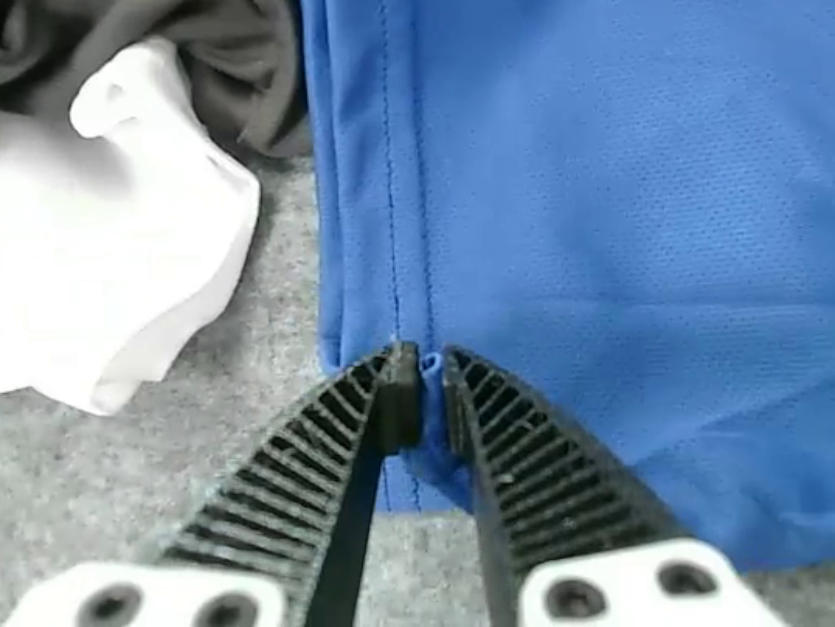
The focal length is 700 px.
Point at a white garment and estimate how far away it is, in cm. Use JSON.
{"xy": [118, 224], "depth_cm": 16.8}
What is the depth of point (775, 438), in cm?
13.9
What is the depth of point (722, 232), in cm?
14.5
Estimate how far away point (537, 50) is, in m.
0.156
